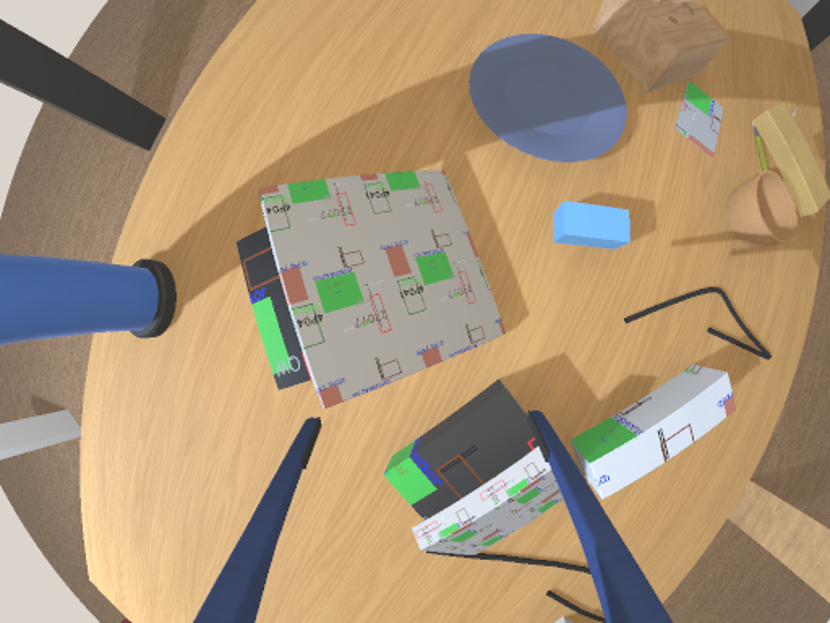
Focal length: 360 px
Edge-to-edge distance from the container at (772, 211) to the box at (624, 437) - 13.8 cm
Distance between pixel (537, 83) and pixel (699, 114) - 19.4 cm
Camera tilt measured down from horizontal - 83°
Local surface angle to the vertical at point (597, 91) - 67°
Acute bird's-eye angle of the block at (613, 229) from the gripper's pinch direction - 6°
